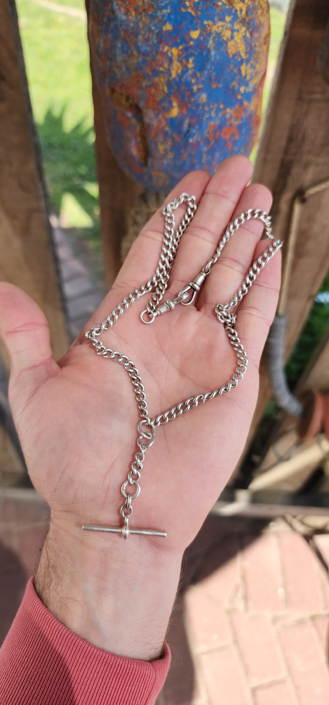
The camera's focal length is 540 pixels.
Prompt: camera to the t-bar pendant distance pls
Round it.
Response: 23 cm

Prompt: which is deeper point (162, 295) or point (148, 488)
Response: point (162, 295)

Prompt: how far away is the curb link chain @ (167, 306) from the t-bar pendant @ (125, 530)
Round it.
Response: 11 cm

Prompt: Compute the depth of the curb link chain in camera coordinates. Round it.
Response: 27 cm

Prompt: Point (209, 114) or point (228, 420): which one is farther away from the camera?
Response: point (228, 420)

Prompt: How far off is point (228, 420) from point (209, 114)? Round it.
Response: 13 cm

Prompt: need distance point (162, 295) to point (148, 488)
Round it.
Response: 10 cm

